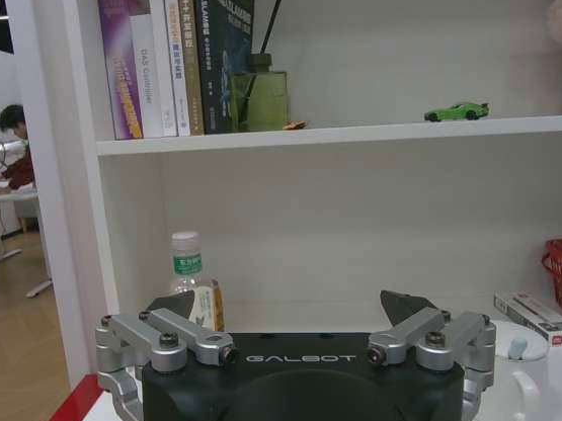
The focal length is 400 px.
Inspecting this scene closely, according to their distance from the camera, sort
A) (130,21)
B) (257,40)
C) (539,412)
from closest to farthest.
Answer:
(539,412), (130,21), (257,40)

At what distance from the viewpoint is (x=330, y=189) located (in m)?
0.764

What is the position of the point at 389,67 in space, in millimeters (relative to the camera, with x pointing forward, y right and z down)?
(716, 193, -256)

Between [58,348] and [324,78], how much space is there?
2114mm

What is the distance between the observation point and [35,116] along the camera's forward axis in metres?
0.756

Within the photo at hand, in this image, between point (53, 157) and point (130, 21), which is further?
point (53, 157)

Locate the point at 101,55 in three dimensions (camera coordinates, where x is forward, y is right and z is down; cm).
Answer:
(54.7, -25.2, -21.8)

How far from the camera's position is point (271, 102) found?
615 millimetres

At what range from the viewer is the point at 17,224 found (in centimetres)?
471.0

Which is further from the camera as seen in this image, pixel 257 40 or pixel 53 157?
pixel 53 157

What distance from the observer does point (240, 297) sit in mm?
815

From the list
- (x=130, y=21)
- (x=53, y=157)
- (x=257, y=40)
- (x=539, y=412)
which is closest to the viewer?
(x=539, y=412)

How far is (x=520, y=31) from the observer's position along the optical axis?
696 mm

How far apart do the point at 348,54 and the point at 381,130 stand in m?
0.273

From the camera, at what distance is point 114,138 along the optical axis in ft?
1.903

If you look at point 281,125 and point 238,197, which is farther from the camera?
point 238,197

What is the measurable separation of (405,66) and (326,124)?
172 mm

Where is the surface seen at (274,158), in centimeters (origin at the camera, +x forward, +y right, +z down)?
(75.6, -1.2, -9.9)

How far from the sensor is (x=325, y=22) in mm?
704

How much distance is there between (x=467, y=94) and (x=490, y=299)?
0.388 meters

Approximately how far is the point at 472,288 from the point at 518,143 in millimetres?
289

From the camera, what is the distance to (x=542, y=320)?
65.5cm

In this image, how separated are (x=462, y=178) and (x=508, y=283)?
0.232 meters
